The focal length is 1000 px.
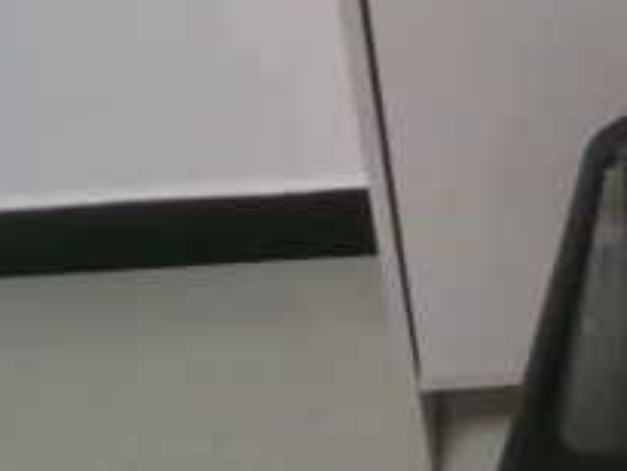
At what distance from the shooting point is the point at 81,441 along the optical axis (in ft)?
2.468

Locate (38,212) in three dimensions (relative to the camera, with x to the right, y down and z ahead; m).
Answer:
(-0.197, -0.018, 0.813)

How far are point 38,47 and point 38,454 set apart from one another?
0.277m

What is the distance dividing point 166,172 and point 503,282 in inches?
13.94

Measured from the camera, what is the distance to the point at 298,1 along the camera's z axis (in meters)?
0.690

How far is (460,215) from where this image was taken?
0.481m

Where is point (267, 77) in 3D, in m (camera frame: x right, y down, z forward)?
(-0.030, -0.112, 0.732)

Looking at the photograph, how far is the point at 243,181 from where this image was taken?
0.789 metres

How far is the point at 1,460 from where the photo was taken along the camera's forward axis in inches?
29.68

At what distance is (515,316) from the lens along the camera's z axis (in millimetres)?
523

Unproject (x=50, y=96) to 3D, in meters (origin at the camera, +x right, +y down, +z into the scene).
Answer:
(-0.177, -0.098, 0.759)

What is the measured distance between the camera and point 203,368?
0.773 metres

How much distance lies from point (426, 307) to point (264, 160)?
284 mm

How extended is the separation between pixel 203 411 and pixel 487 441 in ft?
0.674

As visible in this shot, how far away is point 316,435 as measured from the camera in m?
0.719

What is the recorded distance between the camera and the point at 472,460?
2.180 ft
